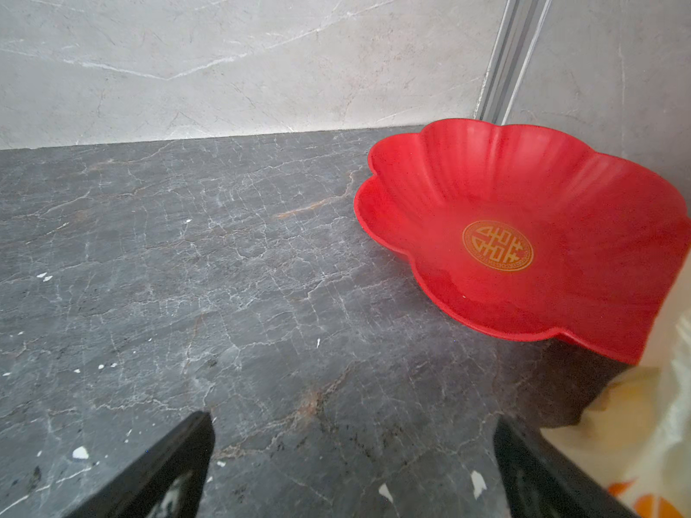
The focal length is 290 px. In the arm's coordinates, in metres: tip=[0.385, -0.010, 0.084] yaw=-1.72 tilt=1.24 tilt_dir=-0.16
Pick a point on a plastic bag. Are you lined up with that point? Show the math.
Plastic bag: at (679, 437)
Where the gripper would land if lowered vertically: (349, 476)
Error right in the image ≈ 0.110 m
Error up in the image ≈ -0.004 m
Image right, in the arm's axes = (cos(yaw), sin(yaw)) = (cos(-1.72), sin(-1.72)) = (-0.149, -0.989)
Image up, in the arm's axes = (-sin(yaw), cos(yaw)) = (0.989, -0.149)
Move = error right × image right + error up × image up = 0.110 × (-0.149, -0.989) + (-0.004) × (0.989, -0.149) = (-0.020, -0.108) m
New position = tip + move = (0.385, -0.010) + (-0.020, -0.108) = (0.365, -0.118) m
Length of the move = √((-0.020)² + (-0.108)²) = 0.110 m
Lined up (within 0.02 m)? 0.110 ≥ 0.02, so no
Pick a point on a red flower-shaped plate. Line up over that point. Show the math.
Red flower-shaped plate: at (544, 236)
Where the gripper would land if lowered vertically: (349, 476)
Error right in the image ≈ 0.179 m
Error up in the image ≈ 0.168 m
Image right, in the arm's axes = (cos(yaw), sin(yaw)) = (cos(-1.72), sin(-1.72)) = (-0.149, -0.989)
Image up, in the arm's axes = (-sin(yaw), cos(yaw)) = (0.989, -0.149)
Move = error right × image right + error up × image up = 0.179 × (-0.149, -0.989) + 0.168 × (0.989, -0.149) = (0.139, -0.202) m
New position = tip + move = (0.385, -0.010) + (0.139, -0.202) = (0.524, -0.212) m
Length of the move = √(0.139² + (-0.202)²) = 0.245 m
Lined up already (within 0.02 m)? 0.245 ≥ 0.02, so no
